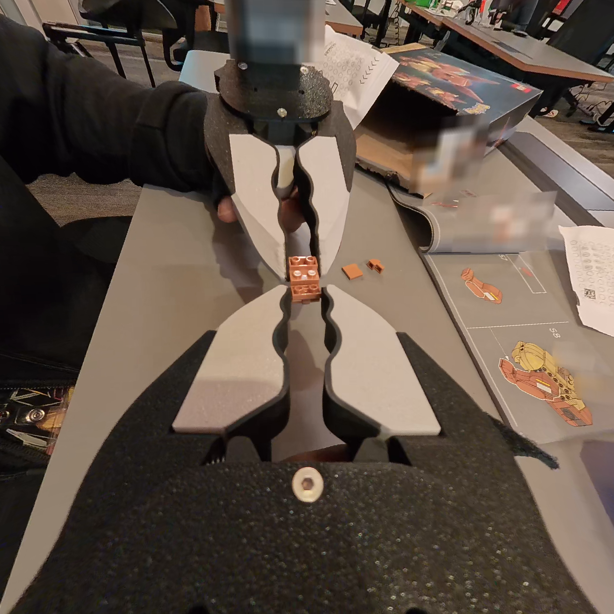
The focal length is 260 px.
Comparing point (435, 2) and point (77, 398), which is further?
point (435, 2)

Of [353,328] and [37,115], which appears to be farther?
[37,115]

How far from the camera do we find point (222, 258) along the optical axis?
0.248 metres

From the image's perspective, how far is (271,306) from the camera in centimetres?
10.8

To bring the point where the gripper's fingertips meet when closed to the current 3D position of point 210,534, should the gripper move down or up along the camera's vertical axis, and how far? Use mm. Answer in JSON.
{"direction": "down", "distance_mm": 48}

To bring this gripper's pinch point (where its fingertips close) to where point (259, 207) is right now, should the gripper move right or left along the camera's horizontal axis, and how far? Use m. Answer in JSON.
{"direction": "left", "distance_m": 0.026}

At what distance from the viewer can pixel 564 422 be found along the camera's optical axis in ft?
0.644

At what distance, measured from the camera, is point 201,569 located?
0.040 metres

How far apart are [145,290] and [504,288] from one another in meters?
0.346

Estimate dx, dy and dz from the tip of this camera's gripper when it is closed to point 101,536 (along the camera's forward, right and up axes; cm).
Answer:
(-9.8, -3.6, -5.0)

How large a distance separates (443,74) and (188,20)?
5.993ft

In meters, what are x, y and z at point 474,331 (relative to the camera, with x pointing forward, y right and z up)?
(0.233, 0.151, -0.022)

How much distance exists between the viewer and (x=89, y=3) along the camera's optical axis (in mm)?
349

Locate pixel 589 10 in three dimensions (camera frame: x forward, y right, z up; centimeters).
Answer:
(195.7, 214.9, 225.4)

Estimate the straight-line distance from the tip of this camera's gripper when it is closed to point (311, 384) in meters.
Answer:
0.082

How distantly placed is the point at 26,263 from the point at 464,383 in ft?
1.135

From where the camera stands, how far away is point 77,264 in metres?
0.237

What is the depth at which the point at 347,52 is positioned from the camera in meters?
0.360

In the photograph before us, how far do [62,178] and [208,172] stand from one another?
6.179 feet

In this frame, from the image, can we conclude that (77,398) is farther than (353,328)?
Yes

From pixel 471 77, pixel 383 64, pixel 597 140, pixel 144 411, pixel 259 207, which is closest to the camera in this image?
pixel 144 411

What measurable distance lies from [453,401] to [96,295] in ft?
0.971

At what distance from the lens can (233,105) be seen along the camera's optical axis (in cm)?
15.4

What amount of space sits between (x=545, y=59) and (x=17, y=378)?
2957 millimetres

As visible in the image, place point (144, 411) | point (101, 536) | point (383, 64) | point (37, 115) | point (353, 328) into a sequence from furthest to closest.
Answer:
point (383, 64)
point (37, 115)
point (353, 328)
point (144, 411)
point (101, 536)

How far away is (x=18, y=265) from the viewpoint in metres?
0.182

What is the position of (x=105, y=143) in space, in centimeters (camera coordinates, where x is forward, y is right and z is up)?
(25.8, -20.2, 16.4)
